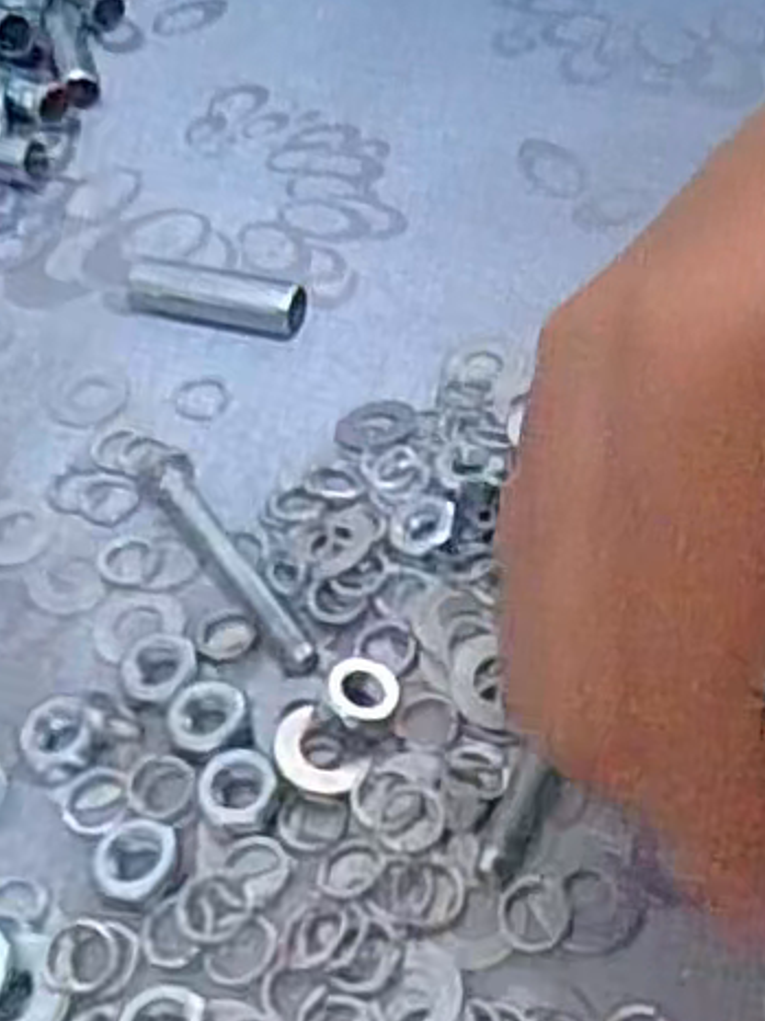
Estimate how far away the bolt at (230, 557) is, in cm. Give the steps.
Endpoints: (150, 461), (308, 674)
True size: about 5.0 cm
Size in pixels = sqrt((308 - 150)^2 + (674 - 461)^2) = 265 px
Focal length: about 1370 px
Depth = focal length * true size / size in pixels = 1370 * 5.0 / 265 = 25.8 cm
